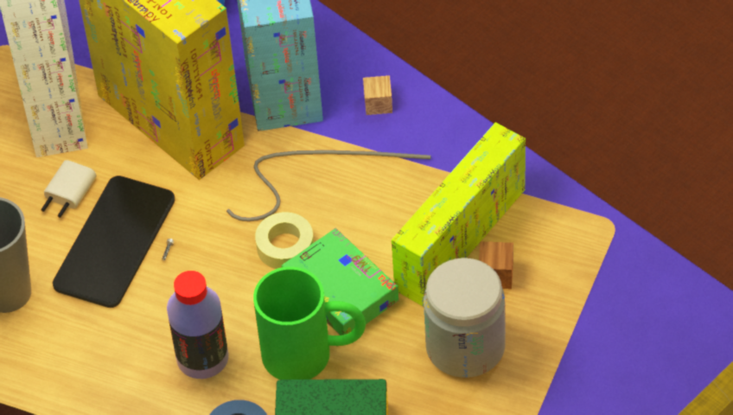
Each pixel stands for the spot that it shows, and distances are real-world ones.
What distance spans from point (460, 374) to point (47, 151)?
0.504m

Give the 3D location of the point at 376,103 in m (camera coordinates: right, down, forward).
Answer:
(0.010, -0.107, 2.616)

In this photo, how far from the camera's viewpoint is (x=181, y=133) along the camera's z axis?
254.8 centimetres

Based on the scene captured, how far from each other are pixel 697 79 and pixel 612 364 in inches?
45.13

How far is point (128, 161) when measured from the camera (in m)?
2.607

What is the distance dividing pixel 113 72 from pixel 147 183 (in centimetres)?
11.8

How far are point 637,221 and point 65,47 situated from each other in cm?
110.7

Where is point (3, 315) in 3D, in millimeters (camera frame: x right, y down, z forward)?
(-355, 105, 2498)

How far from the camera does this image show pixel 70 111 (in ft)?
8.426

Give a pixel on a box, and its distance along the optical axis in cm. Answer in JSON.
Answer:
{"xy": [347, 278], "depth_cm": 247.3}

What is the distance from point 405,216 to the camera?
8.362 feet

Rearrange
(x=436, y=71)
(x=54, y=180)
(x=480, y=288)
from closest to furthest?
(x=480, y=288) → (x=54, y=180) → (x=436, y=71)

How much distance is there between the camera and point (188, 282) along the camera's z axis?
236.2 centimetres

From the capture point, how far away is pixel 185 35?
2422 mm

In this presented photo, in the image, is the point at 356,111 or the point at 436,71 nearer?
the point at 356,111

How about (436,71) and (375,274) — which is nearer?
(375,274)

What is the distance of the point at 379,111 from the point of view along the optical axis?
2628mm

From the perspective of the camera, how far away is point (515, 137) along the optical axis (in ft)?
8.188
